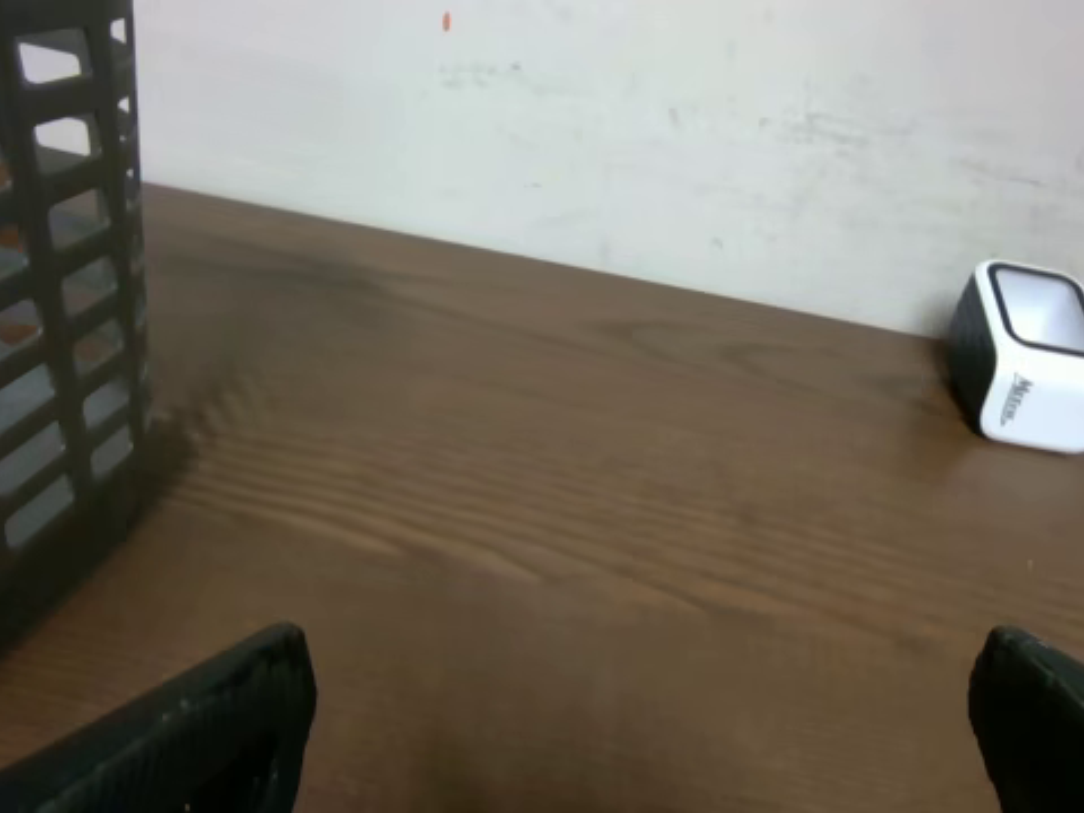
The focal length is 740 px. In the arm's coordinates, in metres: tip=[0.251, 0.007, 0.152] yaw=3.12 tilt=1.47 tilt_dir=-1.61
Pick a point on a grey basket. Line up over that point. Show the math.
Grey basket: pixel (28, 294)
Where the gripper would land: below the image
Gap right in the image ≈ -0.170 m
Gap up in the image ≈ 0.128 m
Image right, in the arm's axes = (cos(yaw), sin(yaw)) = (cos(3.12), sin(3.12)) = (-1.000, 0.022)
Image up, in the arm's axes = (-sin(yaw), cos(yaw)) = (-0.022, -1.000)
Move = gap right × image right + gap up × image up = -0.170 × (-1.000, 0.022) + 0.128 × (-0.022, -1.000) = (0.167, -0.132) m
Target = tip + move = (0.251, 0.007) + (0.167, -0.132) = (0.418, -0.125) m
Length of the move = √(0.167² + (-0.132)²) = 0.213 m
Lined up before moving (within 0.02 m)? 0.213 ≥ 0.02, so no
